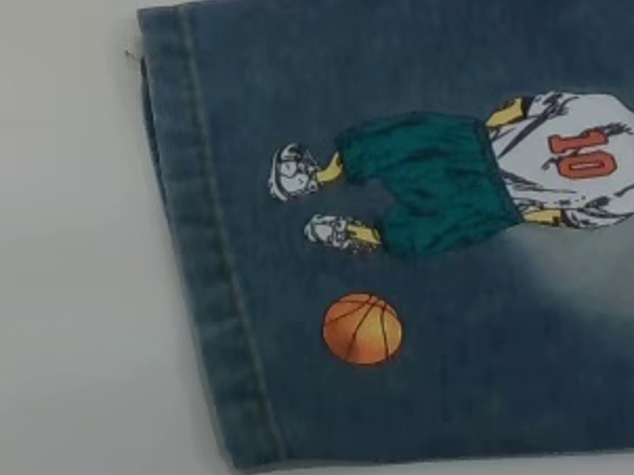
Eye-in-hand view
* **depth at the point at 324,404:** 16.6 in.
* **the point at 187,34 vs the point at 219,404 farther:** The point at 187,34.
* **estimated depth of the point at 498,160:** 18.8 in.
